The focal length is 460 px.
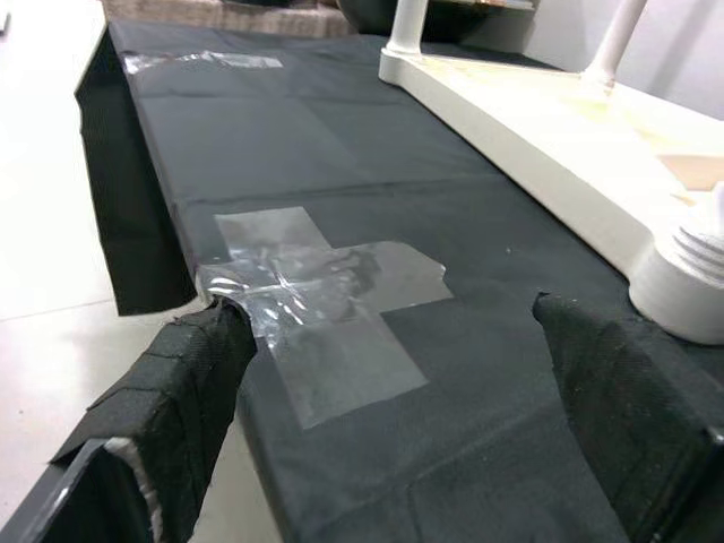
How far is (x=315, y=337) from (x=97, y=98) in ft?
2.25

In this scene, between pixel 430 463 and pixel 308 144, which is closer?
pixel 430 463

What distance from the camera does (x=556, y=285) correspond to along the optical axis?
0.877ft

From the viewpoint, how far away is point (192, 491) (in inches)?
2.95

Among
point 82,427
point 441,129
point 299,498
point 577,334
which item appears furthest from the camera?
point 441,129

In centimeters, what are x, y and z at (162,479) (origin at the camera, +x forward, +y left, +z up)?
(6.6, 3.0, -2.9)

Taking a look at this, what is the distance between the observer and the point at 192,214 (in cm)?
28.3

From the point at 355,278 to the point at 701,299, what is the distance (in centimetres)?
17.2

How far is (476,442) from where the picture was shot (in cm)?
17.6

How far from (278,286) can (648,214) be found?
0.23m

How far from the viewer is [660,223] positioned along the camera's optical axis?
277 millimetres

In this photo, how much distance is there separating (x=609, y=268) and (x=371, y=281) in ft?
0.52

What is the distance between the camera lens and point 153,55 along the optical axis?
52.3cm

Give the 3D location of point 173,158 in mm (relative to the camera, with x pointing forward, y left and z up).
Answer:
(336, 142, 84)

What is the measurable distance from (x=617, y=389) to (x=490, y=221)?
0.838ft

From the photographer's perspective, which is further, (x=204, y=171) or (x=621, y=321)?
(x=204, y=171)

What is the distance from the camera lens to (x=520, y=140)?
38.6cm

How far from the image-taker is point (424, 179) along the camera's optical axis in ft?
1.19

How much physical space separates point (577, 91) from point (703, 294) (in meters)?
0.45

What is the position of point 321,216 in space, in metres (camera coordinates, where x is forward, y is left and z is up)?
(0.296, 0.029, 0.036)

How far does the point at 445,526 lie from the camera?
0.15 metres

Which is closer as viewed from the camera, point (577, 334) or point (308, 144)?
point (577, 334)

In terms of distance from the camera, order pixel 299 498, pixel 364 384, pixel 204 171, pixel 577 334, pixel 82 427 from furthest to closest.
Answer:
pixel 204 171 > pixel 364 384 > pixel 299 498 > pixel 577 334 > pixel 82 427
